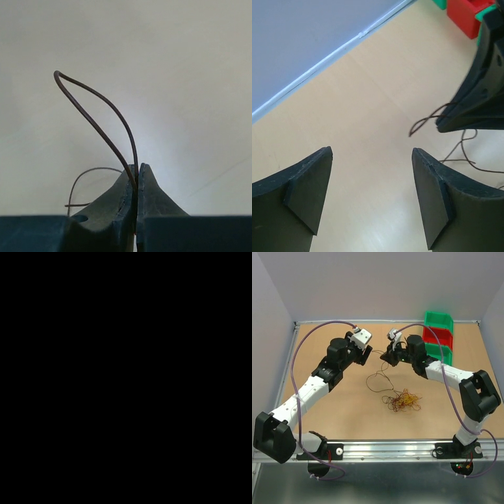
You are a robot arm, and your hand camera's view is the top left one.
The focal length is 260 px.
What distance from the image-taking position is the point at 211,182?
0.278 meters

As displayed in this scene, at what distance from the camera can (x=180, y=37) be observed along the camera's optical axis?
0.373 m

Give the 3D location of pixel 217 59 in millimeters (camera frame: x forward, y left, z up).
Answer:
(344, -125, 91)

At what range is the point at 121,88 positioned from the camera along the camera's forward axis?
0.355 meters

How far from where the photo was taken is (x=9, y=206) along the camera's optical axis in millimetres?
316

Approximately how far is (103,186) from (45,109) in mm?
140

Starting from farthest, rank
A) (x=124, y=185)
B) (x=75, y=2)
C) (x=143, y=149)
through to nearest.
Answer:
(x=75, y=2) > (x=143, y=149) > (x=124, y=185)

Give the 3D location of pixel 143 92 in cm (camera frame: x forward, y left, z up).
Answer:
(34.6, -2.3, 4.5)

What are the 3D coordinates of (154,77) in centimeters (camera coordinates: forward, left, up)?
(35.3, -4.0, 6.7)

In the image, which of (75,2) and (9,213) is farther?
(75,2)

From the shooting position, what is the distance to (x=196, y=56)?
35.4cm

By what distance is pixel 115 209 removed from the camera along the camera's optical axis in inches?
3.23

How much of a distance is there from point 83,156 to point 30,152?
7.2 centimetres

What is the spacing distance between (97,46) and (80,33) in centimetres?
4.4

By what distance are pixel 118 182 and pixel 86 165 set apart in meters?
0.211

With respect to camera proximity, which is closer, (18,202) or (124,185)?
(124,185)

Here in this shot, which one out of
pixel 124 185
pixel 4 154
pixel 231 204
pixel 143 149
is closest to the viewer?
pixel 124 185

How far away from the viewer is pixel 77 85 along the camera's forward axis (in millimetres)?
373

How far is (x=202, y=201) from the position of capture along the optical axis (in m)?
0.272

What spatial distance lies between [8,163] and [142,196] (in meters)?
0.294

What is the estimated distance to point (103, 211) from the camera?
0.265 feet

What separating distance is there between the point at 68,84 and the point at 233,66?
231mm

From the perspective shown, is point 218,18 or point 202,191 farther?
point 218,18
